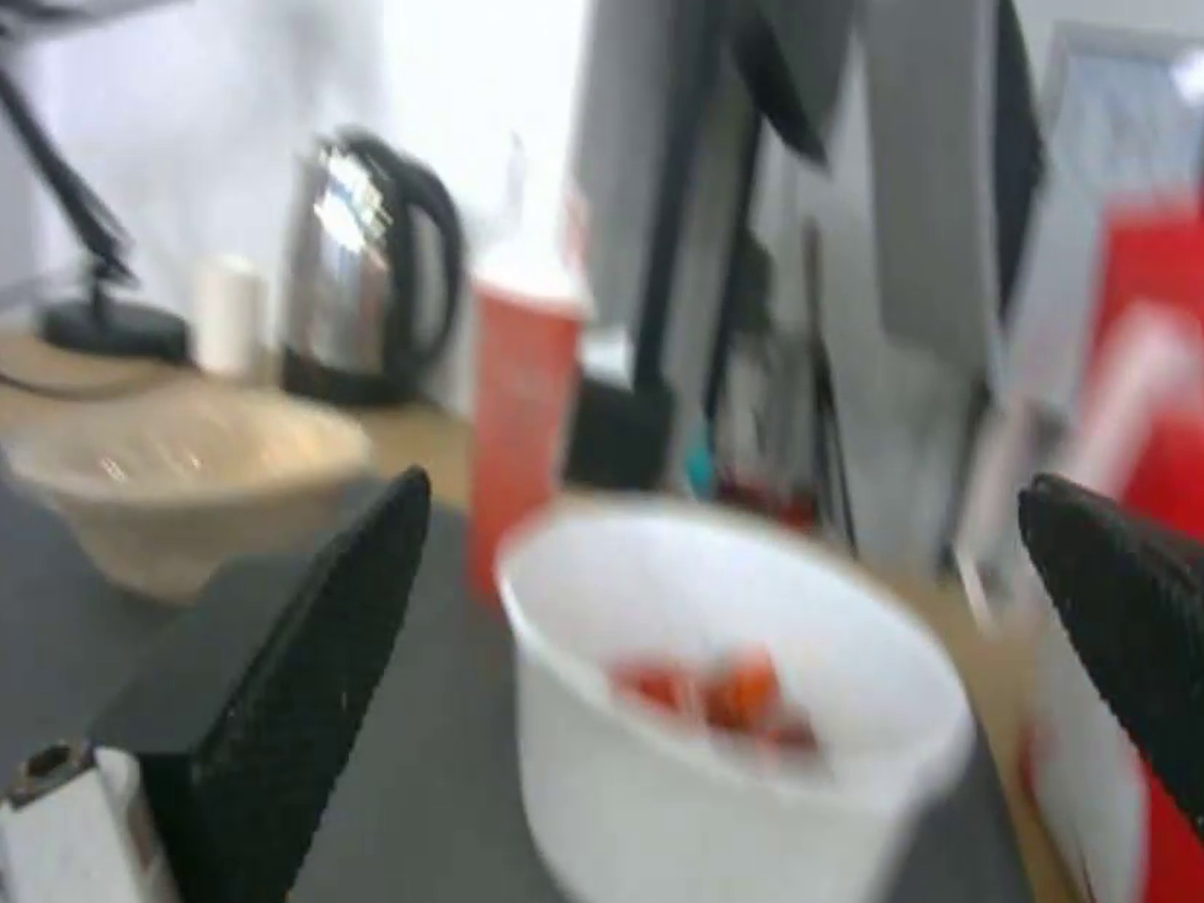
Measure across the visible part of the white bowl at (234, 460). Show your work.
Actual size ≈ 18.9 cm
Edges: (72, 529), (340, 416)
Size in the image = √((340 - 72)² + (529 - 416)²) = 291 px
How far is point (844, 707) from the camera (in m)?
0.428
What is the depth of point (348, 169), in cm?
79.3
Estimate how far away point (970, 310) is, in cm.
167.0
